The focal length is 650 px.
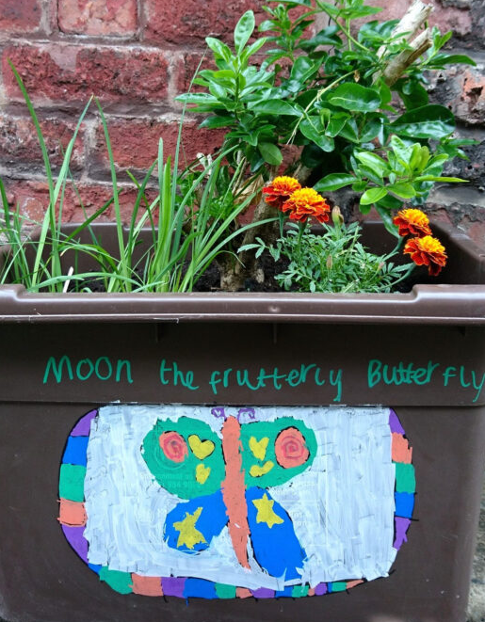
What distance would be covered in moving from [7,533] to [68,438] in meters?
0.17

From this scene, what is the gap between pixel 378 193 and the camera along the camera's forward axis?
0.88m

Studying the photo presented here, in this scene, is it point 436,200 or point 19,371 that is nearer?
point 19,371

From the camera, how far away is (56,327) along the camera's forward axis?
0.81m

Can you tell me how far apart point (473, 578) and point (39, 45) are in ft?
4.11

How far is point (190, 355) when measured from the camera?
81cm

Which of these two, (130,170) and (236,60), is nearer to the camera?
(236,60)

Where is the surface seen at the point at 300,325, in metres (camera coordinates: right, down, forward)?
(0.07, 0.02, 0.81)

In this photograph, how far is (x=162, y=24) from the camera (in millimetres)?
1243

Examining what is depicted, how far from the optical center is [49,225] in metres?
1.13

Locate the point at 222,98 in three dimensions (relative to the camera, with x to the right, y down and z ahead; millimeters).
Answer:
(-29, -312, 938)

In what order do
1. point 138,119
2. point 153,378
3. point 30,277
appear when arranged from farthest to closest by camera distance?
point 138,119
point 30,277
point 153,378

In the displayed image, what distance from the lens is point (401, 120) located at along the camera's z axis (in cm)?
100

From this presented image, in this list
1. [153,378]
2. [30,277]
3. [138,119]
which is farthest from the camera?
[138,119]

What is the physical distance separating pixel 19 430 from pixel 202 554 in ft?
0.96

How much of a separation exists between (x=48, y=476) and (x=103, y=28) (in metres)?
0.86

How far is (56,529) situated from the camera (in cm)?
88

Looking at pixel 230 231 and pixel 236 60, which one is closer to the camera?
pixel 236 60

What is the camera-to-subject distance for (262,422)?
0.83m

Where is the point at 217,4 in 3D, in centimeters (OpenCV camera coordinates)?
(-5, -59, 123)

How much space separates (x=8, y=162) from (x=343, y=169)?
2.32 ft

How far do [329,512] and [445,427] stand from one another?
188mm

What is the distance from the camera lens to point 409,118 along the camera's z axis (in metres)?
0.99
